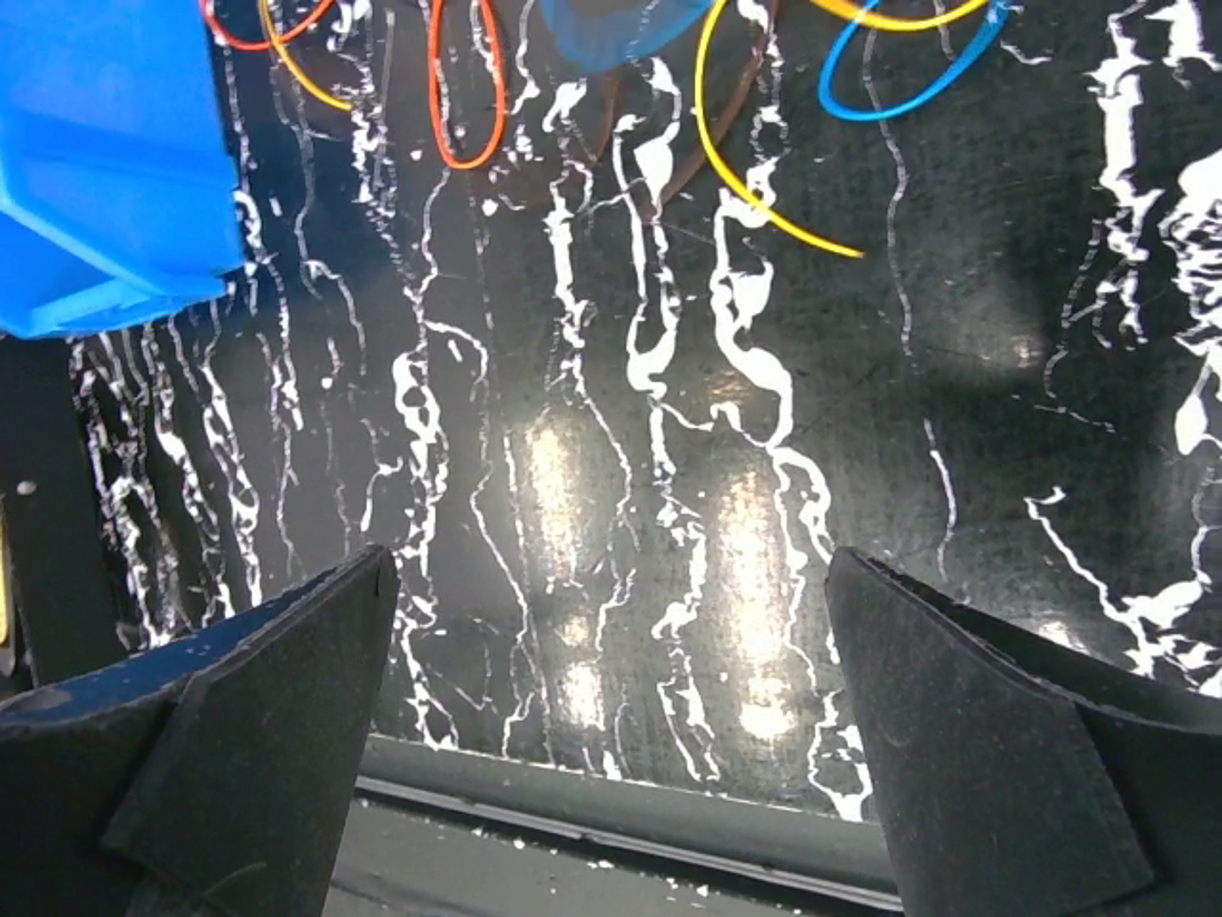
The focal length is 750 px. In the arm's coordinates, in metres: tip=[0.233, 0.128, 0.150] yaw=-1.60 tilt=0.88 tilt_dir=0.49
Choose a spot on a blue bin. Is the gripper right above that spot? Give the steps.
Blue bin: pixel (117, 170)
Where the gripper would land: (816, 474)
Offset right in the image ≈ -0.309 m
Offset up in the image ≈ 0.131 m
Image right, in the arm's axes = (cos(yaw), sin(yaw)) = (cos(-1.60), sin(-1.60)) = (-0.029, -1.000)
Image up, in the arm's axes = (-sin(yaw), cos(yaw)) = (1.000, -0.029)
Move = offset right · image right + offset up · image up = -0.309 · (-0.029, -1.000) + 0.131 · (1.000, -0.029) = (0.140, 0.305) m
New position = tip + move = (0.233, 0.128) + (0.140, 0.305) = (0.373, 0.433) m
Length of the move = √(0.140² + 0.305²) = 0.336 m
Lined up (within 0.02 m)? 0.336 ≥ 0.02, so no
